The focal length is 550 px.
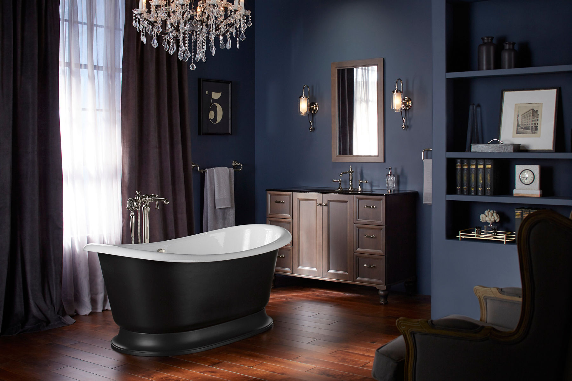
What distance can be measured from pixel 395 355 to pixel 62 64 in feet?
10.5

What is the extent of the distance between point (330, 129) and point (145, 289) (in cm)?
265

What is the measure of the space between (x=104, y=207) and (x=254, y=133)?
1980mm

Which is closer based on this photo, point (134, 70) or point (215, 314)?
point (215, 314)

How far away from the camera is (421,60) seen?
185 inches

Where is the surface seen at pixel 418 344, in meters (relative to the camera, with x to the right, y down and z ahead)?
(0.49, 0.56, 2.02)

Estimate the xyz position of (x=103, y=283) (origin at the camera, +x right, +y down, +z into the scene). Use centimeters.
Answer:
(-141, 72, 426)

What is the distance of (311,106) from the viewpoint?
209 inches

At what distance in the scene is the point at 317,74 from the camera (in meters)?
5.30

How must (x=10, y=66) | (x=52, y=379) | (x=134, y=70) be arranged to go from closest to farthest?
(x=52, y=379) < (x=10, y=66) < (x=134, y=70)

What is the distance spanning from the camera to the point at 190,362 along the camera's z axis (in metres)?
3.17

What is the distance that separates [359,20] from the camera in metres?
5.02

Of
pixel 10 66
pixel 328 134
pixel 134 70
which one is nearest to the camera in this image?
pixel 10 66

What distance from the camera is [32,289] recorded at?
12.5 ft

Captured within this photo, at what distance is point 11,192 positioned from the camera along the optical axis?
3.75m

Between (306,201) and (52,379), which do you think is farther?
(306,201)

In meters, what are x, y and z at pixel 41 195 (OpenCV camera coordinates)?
(-1.73, 0.03, 3.91)

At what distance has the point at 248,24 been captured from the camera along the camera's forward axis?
3227 millimetres

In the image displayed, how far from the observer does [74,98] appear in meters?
4.10

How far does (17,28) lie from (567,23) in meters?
3.65

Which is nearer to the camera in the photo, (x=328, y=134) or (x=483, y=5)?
(x=483, y=5)

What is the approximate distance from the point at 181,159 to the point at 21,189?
136 cm

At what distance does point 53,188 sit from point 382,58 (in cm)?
292
